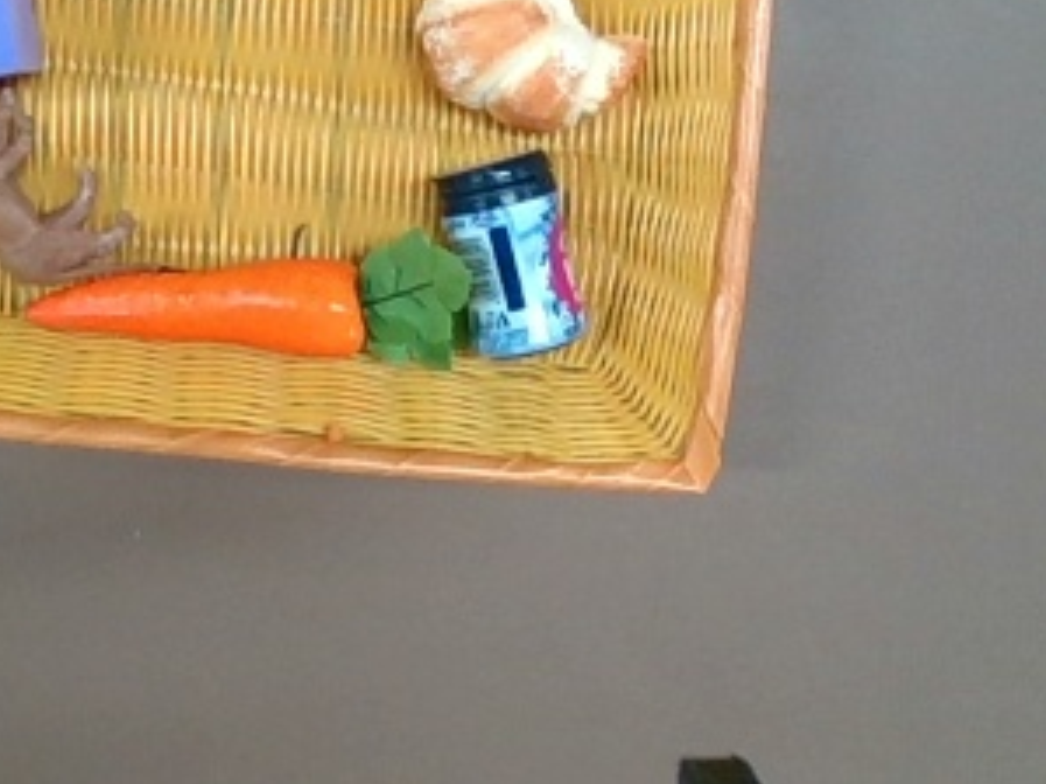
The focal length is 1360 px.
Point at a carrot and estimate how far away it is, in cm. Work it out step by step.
Location: (271, 302)
Edges: (29, 308), (358, 308)
Span in the image = 358 - 29 = 329 px
Real span ≈ 13.6 cm
Distance = focal length * real span / span in the image = 1360 * 13.6 / 329 = 56.2 cm
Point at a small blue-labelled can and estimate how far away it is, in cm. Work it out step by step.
Location: (502, 211)
Edges: (489, 167), (538, 353)
Span in the image = sqrt((538 - 489)^2 + (353 - 167)^2) = 192 px
Real span ≈ 7.7 cm
Distance = focal length * real span / span in the image = 1360 * 7.7 / 192 = 54.5 cm
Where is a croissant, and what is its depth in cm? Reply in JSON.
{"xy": [512, 54], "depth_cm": 52.1}
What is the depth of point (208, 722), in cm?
59.7
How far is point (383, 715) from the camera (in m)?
0.599
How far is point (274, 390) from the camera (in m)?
0.547
